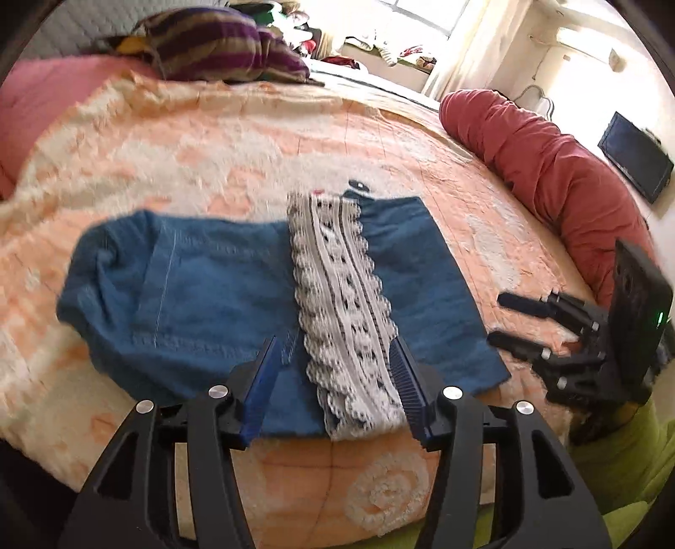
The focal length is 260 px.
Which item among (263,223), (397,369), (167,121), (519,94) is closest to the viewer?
(397,369)

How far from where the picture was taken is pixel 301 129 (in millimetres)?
420

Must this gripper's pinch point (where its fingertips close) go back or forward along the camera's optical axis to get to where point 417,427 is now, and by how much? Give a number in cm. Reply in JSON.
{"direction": "back", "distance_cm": 6.0}

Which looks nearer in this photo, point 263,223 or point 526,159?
point 263,223

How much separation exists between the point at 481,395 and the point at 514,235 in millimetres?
381

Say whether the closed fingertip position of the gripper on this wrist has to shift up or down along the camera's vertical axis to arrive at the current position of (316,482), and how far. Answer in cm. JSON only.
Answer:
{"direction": "down", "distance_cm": 8.8}

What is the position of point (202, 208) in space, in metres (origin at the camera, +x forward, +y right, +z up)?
(0.238, -0.137, 0.072)

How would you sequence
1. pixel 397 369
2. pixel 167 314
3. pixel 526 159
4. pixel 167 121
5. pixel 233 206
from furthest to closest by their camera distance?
pixel 526 159 → pixel 167 121 → pixel 233 206 → pixel 167 314 → pixel 397 369

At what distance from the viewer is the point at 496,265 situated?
33.2cm

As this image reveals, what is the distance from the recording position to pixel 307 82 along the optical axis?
666 millimetres

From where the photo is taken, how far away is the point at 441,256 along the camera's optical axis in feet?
0.852

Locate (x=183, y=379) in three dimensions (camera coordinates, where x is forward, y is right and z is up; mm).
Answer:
(106, -76, -50)

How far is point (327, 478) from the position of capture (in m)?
0.124

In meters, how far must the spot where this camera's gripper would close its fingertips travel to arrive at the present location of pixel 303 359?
0.040

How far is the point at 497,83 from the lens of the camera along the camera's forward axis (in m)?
1.959

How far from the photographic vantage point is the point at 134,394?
0.100 meters

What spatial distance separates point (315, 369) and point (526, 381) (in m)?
0.231

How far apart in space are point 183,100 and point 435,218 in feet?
1.696

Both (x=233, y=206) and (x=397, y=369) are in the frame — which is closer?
(x=397, y=369)

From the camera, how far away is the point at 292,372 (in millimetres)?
152

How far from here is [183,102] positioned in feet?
1.159

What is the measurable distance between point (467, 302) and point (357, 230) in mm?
132

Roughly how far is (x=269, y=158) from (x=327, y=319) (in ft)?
0.876

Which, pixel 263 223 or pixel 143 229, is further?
pixel 263 223

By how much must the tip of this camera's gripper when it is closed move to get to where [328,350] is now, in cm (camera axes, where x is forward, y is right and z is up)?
(2.8, -0.4, -1.0)

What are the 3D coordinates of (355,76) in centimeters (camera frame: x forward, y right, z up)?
(103.3, 10.5, 104.1)

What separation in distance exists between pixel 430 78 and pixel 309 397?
3139mm
